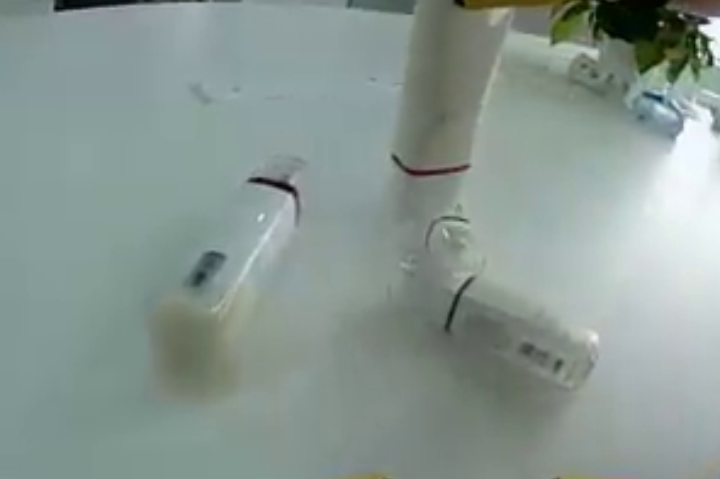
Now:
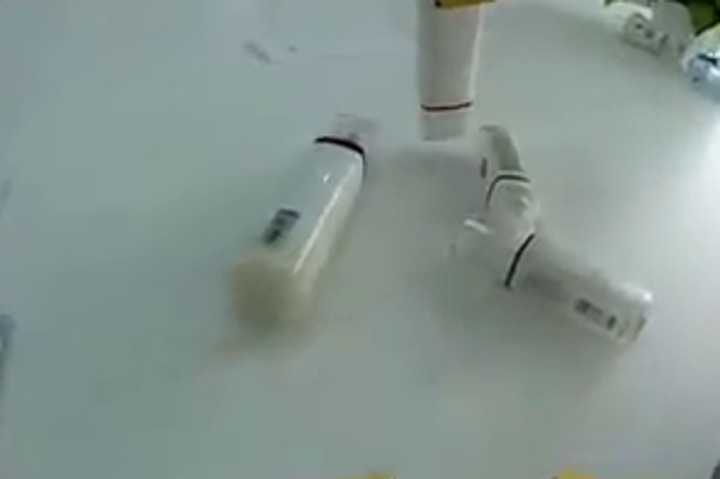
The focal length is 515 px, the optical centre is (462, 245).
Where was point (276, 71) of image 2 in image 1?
[215, 112]
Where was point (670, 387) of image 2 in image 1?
[620, 428]
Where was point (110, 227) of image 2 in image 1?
[41, 266]
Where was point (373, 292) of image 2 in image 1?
[304, 338]
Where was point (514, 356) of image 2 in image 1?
[453, 402]
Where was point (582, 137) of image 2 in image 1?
[524, 177]
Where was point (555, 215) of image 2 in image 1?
[497, 256]
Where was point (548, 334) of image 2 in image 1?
[489, 378]
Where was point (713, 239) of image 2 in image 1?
[661, 275]
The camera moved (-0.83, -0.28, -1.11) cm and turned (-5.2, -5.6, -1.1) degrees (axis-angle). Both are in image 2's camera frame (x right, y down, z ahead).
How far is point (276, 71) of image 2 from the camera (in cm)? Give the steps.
Same point in image 1: (215, 112)
Lens distortion: too large to triangulate
Depth by eye: about 46.7 cm
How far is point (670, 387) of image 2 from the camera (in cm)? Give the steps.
Same point in image 1: (620, 428)
Lens distortion: too large to triangulate
Depth by eye: about 26.8 cm
